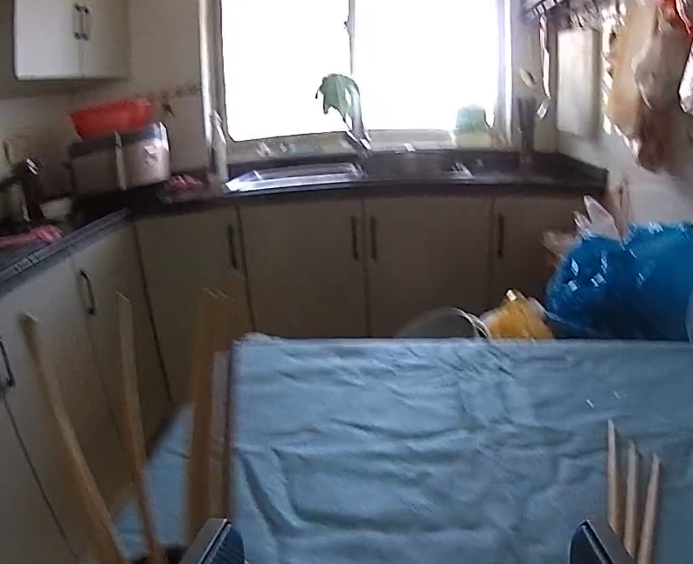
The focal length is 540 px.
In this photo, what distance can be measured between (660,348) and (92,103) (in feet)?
7.307

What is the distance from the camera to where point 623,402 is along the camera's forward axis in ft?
1.598

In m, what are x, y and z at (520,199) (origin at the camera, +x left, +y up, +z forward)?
(-0.488, 0.247, 1.478)

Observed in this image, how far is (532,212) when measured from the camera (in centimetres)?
148.1

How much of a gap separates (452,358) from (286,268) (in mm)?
1056

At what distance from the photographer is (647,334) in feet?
2.510

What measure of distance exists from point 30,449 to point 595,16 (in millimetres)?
1841

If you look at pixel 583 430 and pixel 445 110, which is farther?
pixel 445 110

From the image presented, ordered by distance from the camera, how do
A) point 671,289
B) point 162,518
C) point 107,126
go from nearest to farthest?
point 162,518 → point 671,289 → point 107,126

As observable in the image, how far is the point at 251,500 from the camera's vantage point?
1.284 feet

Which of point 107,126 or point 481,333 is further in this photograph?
point 107,126

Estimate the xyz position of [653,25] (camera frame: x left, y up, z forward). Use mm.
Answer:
(-585, 554, 875)

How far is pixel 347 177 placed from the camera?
1.604m

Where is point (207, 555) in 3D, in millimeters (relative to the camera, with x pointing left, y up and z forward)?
(30, -54, 96)

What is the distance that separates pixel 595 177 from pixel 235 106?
4.600ft

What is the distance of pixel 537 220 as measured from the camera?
1.484 metres

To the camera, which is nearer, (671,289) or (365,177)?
(671,289)

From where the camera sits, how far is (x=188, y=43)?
193.7cm

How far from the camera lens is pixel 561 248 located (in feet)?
4.193

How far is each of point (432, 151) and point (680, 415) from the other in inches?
50.60

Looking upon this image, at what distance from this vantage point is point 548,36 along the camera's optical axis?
1.631m

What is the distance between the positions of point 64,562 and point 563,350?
1.208m

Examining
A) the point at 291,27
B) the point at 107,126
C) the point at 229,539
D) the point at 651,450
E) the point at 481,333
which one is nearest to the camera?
the point at 229,539
